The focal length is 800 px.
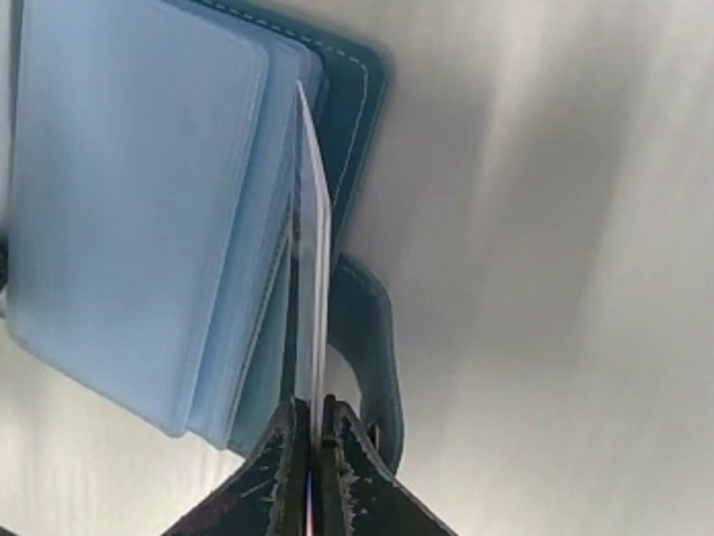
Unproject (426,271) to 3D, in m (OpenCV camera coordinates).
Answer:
(0.014, 0.001, 0.159)

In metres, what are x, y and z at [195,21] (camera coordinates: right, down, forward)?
(-0.030, -0.046, 0.151)

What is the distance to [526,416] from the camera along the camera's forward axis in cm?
16.1

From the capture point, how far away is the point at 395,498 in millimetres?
96

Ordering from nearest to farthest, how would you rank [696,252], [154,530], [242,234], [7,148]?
[696,252], [242,234], [7,148], [154,530]

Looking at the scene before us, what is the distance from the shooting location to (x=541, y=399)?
0.16 metres

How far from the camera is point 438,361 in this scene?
0.17 m

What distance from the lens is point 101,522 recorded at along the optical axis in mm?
233

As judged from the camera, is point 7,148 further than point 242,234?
Yes

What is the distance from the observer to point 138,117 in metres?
0.16

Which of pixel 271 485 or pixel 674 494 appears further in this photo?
pixel 674 494

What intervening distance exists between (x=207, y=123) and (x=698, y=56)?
87mm

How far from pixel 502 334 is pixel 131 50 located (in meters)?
0.09

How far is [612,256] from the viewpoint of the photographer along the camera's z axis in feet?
0.47

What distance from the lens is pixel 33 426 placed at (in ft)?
0.75

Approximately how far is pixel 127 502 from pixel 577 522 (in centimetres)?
12.6

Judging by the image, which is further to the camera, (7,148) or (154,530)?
(154,530)

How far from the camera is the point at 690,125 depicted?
13.1cm

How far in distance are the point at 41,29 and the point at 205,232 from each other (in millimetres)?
53

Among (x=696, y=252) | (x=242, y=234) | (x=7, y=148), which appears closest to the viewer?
(x=696, y=252)

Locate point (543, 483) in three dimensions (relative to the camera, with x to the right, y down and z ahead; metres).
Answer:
(0.039, 0.045, 0.165)

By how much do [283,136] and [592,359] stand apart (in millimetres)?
72
